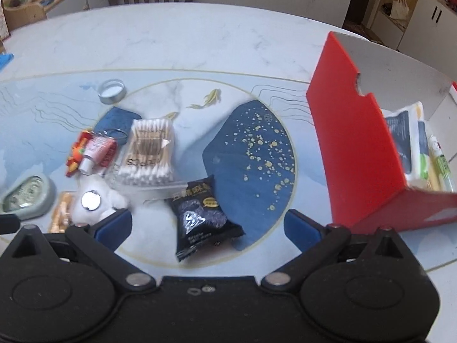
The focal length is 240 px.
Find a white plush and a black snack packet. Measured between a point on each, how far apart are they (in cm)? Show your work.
White plush: at (95, 200), depth ≈ 19.5 cm
Black snack packet: at (201, 209), depth ≈ 18.7 cm
Difference in the image plane ≈ 9.7 cm
Depth difference = 19.5 − 18.7 = 0.8 cm
Straight-line distance = √(difference in the image plane² + depth difference²) = √(9.7² + 0.8²) = 9.7 cm
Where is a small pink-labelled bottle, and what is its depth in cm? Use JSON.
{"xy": [95, 151], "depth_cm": 22.5}
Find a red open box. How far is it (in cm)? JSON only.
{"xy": [360, 142], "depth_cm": 17.7}
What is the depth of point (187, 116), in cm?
29.0
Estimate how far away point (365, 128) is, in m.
0.17
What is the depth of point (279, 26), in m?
0.45
